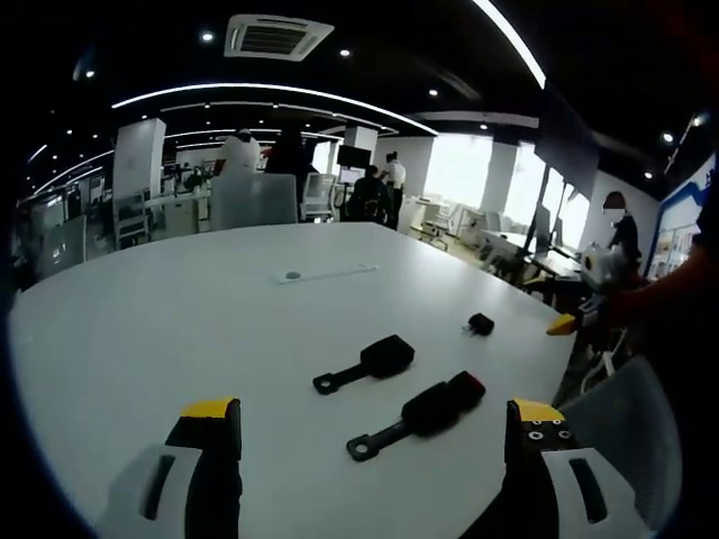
> What's the depth of the surface at (561,321) in this frame?
1.0 feet
> What's the depth of the surface at (407,200) in this frame?
15.0 feet
> What's the depth of the surface at (257,102) in this frame?
11.9 feet
> What's the depth of the surface at (434,101) in this frame?
13.1 feet
> What's the depth of the surface at (357,457) in this frame?
0.7 feet
